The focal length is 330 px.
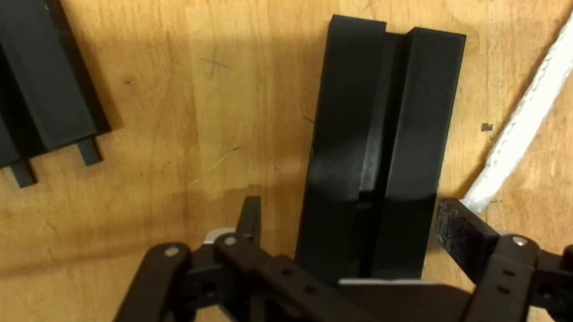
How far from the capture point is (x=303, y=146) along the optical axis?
171 mm

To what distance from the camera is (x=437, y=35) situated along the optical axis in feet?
0.50

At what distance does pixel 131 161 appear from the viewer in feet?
0.56

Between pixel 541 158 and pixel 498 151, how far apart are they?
0.03m

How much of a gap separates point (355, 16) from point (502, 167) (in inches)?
4.18

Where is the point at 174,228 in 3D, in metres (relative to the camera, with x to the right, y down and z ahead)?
(-0.060, 0.035, 0.174)

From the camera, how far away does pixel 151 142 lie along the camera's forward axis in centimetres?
16.9

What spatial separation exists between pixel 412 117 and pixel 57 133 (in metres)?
0.17

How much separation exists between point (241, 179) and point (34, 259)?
0.12 meters

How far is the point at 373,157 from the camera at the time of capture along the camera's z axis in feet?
0.54

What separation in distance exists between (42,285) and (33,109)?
0.307 feet

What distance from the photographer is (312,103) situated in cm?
16.9

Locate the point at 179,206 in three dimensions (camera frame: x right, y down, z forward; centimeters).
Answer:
(-5.7, 2.3, 17.3)

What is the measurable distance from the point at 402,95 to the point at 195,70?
0.10 metres

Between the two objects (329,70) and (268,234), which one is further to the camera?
(268,234)

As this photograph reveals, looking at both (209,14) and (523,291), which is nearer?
(523,291)

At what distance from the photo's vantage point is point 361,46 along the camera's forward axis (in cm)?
15.4

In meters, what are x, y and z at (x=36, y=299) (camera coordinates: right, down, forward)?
(-0.135, 0.073, 0.176)

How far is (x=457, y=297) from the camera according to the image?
91mm

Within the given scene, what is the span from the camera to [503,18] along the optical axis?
16.8 cm
